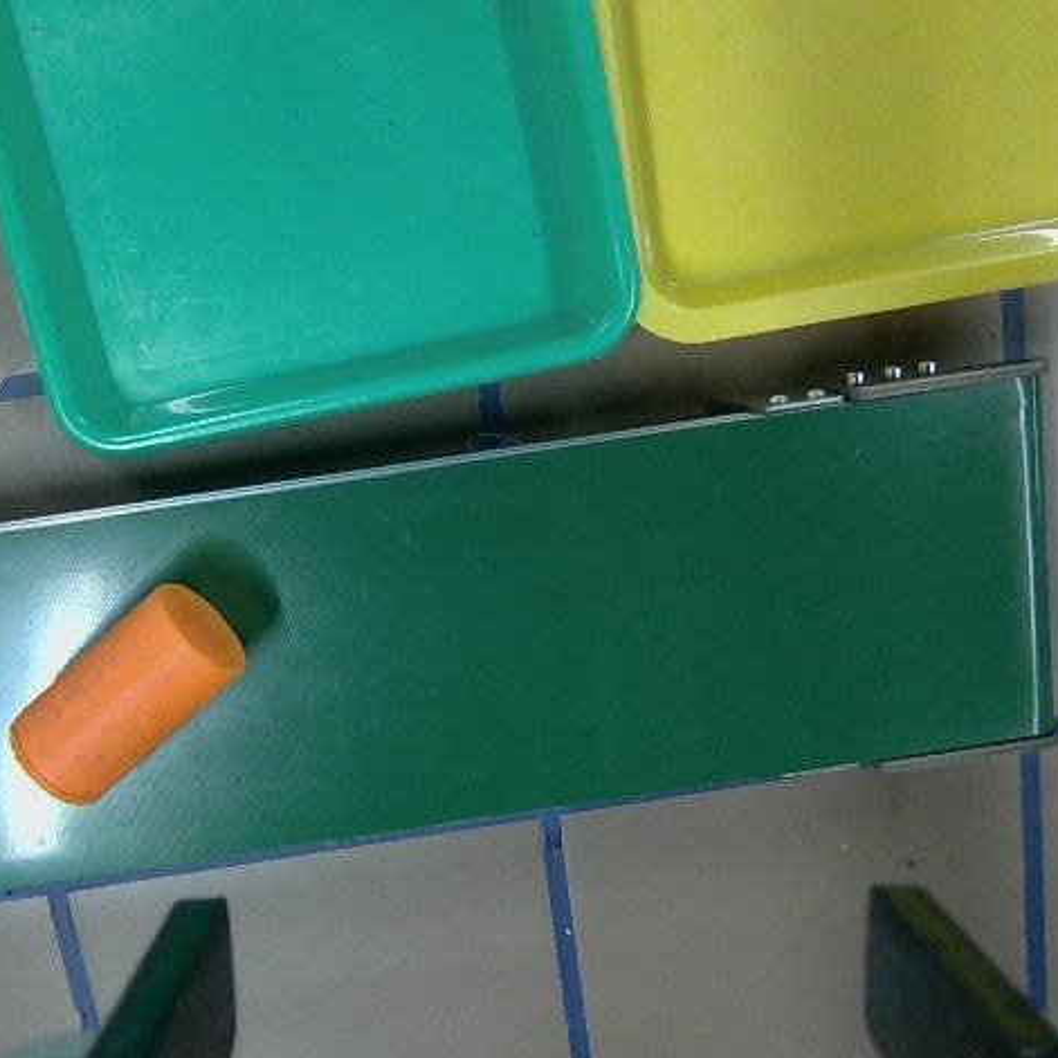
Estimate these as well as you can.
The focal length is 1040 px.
Q1. check: width of the orange cylinder < 70 millimetres?
A1. yes

Q2. Find the depth of the orange cylinder.
A2. 384 millimetres

Q3. Actual length of the orange cylinder, please.
A3. 91 millimetres

